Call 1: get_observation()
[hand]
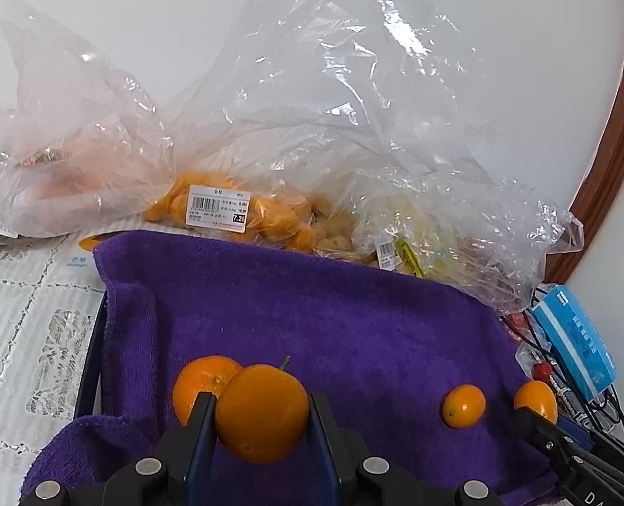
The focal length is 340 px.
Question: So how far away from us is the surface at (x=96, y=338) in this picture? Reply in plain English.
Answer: The camera is separated from the surface at (x=96, y=338) by 13.5 cm.

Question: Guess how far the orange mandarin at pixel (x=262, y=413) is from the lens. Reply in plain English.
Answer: The scene depth at the orange mandarin at pixel (x=262, y=413) is 9.5 cm.

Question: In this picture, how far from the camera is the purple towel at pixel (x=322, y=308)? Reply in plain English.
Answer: The depth of the purple towel at pixel (x=322, y=308) is 26.4 cm.

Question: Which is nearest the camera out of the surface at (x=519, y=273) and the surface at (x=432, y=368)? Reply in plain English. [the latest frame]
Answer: Looking at the surface at (x=519, y=273) and the surface at (x=432, y=368), what sits nearer the lens is the surface at (x=432, y=368).

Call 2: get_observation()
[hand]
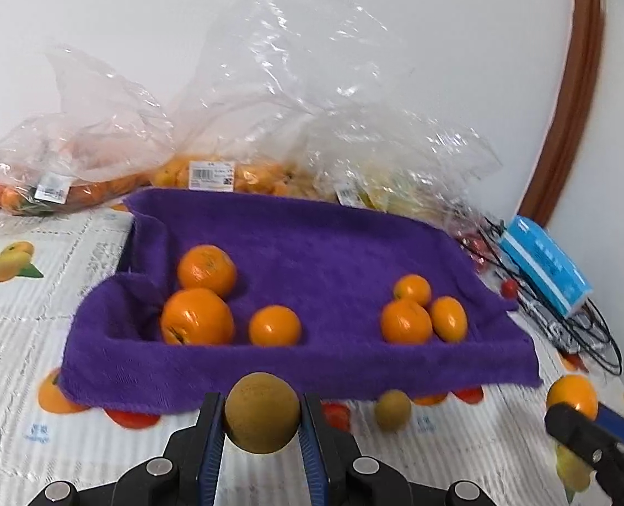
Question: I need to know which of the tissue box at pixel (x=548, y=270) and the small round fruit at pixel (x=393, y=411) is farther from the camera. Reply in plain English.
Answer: Measured from the camera, the farther of the tissue box at pixel (x=548, y=270) and the small round fruit at pixel (x=393, y=411) is the tissue box.

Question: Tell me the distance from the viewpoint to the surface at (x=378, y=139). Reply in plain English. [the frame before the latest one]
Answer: From the lens, the surface at (x=378, y=139) is about 14.4 cm away.

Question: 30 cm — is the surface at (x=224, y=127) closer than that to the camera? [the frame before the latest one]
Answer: yes

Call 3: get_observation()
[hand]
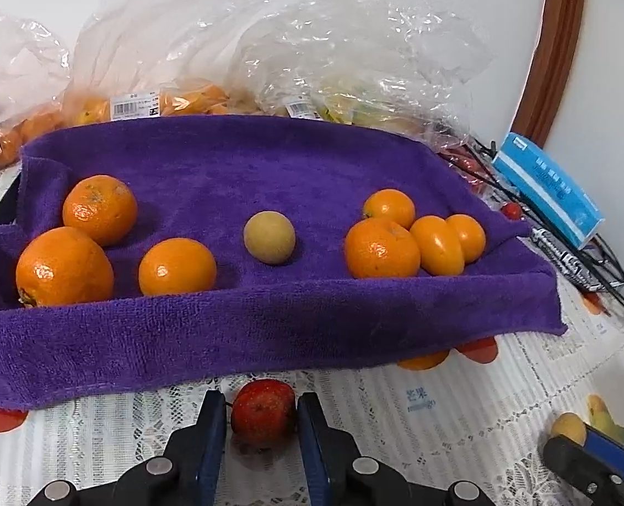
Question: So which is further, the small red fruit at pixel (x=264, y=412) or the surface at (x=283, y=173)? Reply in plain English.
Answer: Looking at the small red fruit at pixel (x=264, y=412) and the surface at (x=283, y=173), the one further back is the surface at (x=283, y=173).

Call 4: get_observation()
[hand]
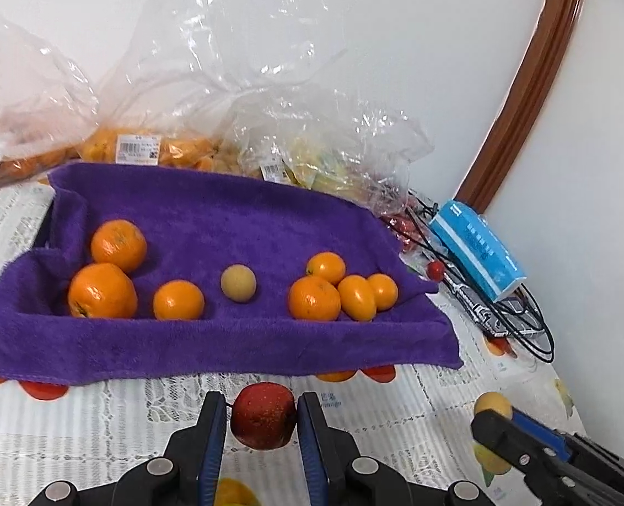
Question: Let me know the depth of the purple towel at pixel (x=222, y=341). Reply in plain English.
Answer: In camera coordinates, the purple towel at pixel (x=222, y=341) has a depth of 18.7 cm.

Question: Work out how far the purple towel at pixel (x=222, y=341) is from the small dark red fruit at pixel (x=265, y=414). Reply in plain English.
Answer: distance from the purple towel at pixel (x=222, y=341) to the small dark red fruit at pixel (x=265, y=414) is roughly 9.6 cm

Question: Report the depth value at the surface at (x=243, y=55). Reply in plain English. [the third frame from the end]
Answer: The camera is separated from the surface at (x=243, y=55) by 24.3 cm.

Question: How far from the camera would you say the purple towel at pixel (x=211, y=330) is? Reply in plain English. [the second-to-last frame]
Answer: The distance from the camera to the purple towel at pixel (x=211, y=330) is 11.0 cm.

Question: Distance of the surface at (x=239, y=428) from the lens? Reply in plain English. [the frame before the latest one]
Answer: Measured from the camera, the surface at (x=239, y=428) is 10.0 cm away.

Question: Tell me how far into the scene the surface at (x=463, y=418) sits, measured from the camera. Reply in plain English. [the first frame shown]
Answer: Along the camera's viewing axis, the surface at (x=463, y=418) is 19.9 cm out.

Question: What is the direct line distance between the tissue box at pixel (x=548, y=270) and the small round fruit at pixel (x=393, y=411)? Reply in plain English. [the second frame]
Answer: The real-world distance between the tissue box at pixel (x=548, y=270) and the small round fruit at pixel (x=393, y=411) is approximately 36.8 cm.

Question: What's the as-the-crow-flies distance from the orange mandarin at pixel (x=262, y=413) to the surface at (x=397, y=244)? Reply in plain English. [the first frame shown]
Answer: The actual distance between the orange mandarin at pixel (x=262, y=413) and the surface at (x=397, y=244) is close to 24.9 cm.

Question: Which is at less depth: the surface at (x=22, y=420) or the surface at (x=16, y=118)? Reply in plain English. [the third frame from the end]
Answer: Of the surface at (x=22, y=420) and the surface at (x=16, y=118), the shallower in depth is the surface at (x=22, y=420).

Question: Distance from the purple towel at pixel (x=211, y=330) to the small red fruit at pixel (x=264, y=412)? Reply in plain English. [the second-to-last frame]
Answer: distance from the small red fruit at pixel (x=264, y=412) to the purple towel at pixel (x=211, y=330) is roughly 3.3 cm

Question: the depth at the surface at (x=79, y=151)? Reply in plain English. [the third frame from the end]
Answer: The distance between the lens and the surface at (x=79, y=151) is 27.3 cm.

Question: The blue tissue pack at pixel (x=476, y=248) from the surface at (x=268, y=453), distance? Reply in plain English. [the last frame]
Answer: The blue tissue pack at pixel (x=476, y=248) and the surface at (x=268, y=453) sit about 40.6 cm from each other.

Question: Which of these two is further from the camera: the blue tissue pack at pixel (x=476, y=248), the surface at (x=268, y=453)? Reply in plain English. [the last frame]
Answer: Looking at the blue tissue pack at pixel (x=476, y=248) and the surface at (x=268, y=453), the one further back is the blue tissue pack at pixel (x=476, y=248).

